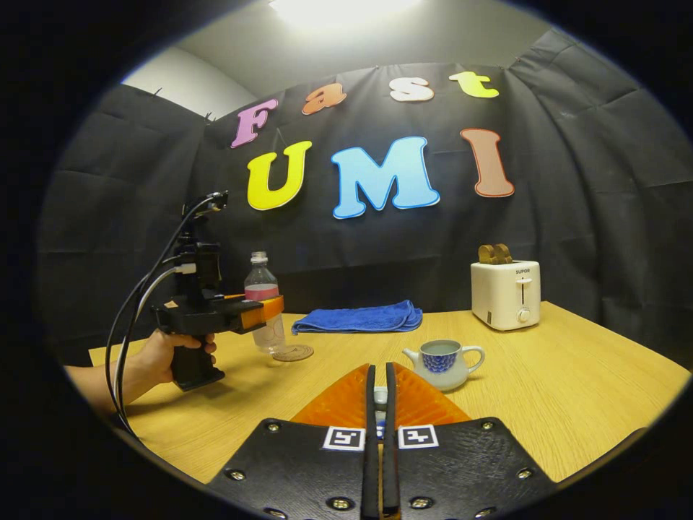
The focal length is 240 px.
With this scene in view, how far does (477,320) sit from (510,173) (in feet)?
1.891

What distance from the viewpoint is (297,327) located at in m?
0.612

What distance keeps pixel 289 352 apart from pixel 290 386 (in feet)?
0.464

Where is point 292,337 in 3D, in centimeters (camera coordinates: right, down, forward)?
(-14.5, 22.6, 55.9)

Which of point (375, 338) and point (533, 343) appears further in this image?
point (375, 338)

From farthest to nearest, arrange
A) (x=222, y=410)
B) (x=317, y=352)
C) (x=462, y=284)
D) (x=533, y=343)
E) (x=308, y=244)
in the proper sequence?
(x=308, y=244)
(x=462, y=284)
(x=317, y=352)
(x=533, y=343)
(x=222, y=410)

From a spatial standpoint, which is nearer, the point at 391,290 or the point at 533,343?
the point at 533,343

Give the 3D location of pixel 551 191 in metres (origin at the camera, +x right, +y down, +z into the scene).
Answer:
(0.681, -0.276, 0.514)

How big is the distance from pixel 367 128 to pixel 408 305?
2.462 ft

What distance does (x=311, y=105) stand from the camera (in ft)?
2.839

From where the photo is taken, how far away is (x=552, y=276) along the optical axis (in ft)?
1.720

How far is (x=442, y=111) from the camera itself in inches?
26.66

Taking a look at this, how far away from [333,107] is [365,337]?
3.399 feet

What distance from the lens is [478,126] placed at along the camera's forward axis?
0.629m

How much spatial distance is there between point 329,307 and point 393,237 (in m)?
0.346

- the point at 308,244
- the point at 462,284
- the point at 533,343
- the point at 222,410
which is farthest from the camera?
the point at 308,244

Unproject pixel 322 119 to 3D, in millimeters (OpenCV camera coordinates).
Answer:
(-129, -692, 830)

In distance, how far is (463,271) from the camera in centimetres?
63.9

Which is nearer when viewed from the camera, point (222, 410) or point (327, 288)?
point (222, 410)

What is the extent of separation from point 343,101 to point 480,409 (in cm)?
121.2

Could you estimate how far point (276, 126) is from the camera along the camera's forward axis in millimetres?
899

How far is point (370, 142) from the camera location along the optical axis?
0.750 m

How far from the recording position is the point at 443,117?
674 mm
